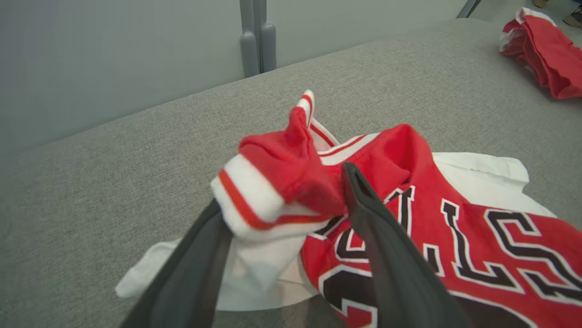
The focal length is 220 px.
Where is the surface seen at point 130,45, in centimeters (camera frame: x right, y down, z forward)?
(-29.5, -20.4, 39.3)

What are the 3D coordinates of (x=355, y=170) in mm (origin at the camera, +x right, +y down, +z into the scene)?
(27, 6, 91)

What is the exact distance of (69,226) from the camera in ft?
0.505

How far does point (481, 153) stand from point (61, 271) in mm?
368

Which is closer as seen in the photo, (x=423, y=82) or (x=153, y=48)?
(x=423, y=82)

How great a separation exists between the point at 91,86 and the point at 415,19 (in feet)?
3.193

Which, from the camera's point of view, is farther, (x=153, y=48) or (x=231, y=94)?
(x=153, y=48)

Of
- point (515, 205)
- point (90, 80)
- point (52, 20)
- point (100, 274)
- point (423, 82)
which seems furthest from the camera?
point (90, 80)

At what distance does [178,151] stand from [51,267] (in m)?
0.116

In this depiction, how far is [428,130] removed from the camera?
0.752 ft

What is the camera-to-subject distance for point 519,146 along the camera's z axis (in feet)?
0.760

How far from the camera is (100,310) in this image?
0.130 m

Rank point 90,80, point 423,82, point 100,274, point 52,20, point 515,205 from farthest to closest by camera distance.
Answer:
point 90,80 → point 52,20 → point 423,82 → point 515,205 → point 100,274

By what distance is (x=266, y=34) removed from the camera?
0.523 m

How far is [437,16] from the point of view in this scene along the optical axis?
817 millimetres

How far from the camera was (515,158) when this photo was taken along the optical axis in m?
0.222

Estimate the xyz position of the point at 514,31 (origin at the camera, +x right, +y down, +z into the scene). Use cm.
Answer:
(33.1, -18.6, 30.8)

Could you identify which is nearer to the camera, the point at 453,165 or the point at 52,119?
the point at 453,165

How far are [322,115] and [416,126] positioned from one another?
0.328ft

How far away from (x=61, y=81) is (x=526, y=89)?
74.9 cm

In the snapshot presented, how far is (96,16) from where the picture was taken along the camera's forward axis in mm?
334

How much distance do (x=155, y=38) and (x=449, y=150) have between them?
503 millimetres

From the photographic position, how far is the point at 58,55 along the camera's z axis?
13.57 inches
